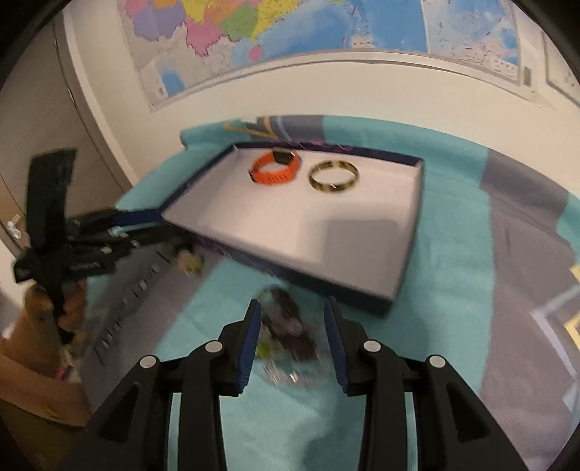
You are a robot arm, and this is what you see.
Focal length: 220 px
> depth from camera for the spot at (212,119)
Around 44.8cm
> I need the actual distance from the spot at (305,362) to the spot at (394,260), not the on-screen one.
Around 10.9cm
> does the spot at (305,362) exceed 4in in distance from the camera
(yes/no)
Yes
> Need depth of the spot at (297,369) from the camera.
Around 13.8cm
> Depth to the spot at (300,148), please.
Around 28.8cm
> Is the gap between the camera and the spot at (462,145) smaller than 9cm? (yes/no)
No
